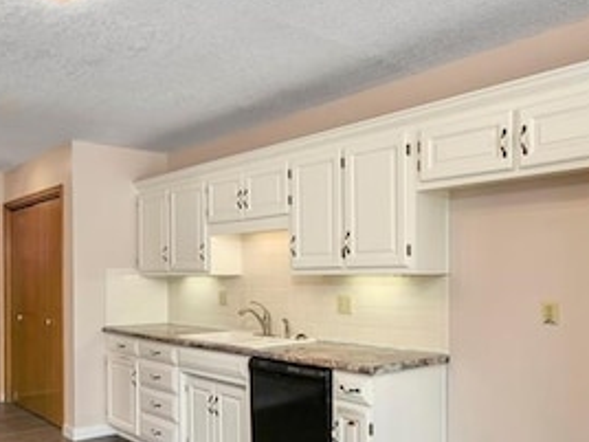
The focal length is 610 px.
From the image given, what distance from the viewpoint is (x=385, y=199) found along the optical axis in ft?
10.8

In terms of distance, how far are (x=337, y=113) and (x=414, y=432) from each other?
2045 mm

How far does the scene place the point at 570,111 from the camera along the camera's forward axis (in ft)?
8.84

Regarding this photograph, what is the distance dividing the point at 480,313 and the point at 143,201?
2.97 metres

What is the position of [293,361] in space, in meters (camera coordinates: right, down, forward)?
(-0.02, 0.78, 3.27)

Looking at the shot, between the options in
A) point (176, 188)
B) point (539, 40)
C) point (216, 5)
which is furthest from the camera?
point (176, 188)

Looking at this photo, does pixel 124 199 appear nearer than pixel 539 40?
No

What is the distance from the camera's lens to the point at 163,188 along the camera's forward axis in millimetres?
4848

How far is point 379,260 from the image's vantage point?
3.29m

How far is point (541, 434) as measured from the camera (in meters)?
2.98

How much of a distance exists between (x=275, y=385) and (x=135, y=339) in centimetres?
160

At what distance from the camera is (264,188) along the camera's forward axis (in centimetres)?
397

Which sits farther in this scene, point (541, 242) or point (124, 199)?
point (124, 199)

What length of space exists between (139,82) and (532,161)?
214cm

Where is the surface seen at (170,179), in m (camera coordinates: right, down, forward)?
(-1.01, -0.32, 4.76)

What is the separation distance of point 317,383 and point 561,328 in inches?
46.3

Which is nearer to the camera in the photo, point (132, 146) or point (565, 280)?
point (565, 280)

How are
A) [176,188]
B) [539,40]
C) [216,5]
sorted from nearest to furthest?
1. [216,5]
2. [539,40]
3. [176,188]

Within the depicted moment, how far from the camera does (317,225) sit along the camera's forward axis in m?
3.61

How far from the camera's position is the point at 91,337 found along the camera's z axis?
4800mm

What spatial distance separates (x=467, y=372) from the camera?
3.28 m

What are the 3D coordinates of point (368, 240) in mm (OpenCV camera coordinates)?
(375, 120, 3350)

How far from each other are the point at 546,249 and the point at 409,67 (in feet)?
4.00
